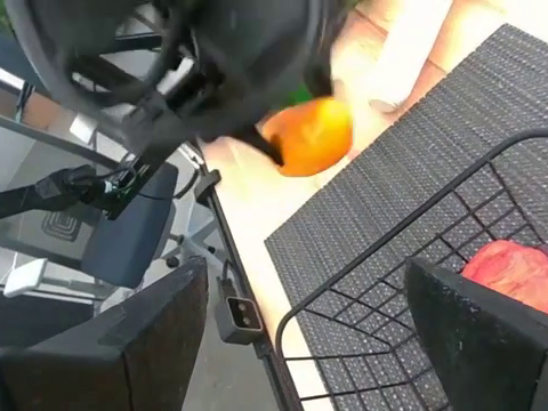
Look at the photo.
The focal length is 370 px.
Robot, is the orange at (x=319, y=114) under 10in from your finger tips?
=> Yes.
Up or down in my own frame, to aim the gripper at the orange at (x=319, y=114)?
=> Up.
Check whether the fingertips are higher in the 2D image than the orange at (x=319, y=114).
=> No.
